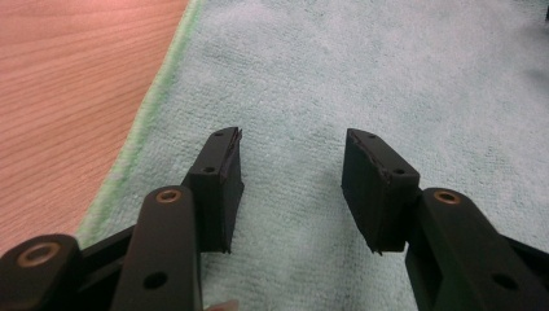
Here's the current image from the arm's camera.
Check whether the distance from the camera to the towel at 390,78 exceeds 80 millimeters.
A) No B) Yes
B
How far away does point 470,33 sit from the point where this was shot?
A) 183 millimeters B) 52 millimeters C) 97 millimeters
A
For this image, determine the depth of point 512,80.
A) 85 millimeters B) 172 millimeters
B
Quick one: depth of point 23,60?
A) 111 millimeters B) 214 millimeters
A
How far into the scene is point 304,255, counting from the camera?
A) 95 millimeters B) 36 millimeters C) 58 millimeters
A
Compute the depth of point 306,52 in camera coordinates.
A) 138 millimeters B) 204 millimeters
A
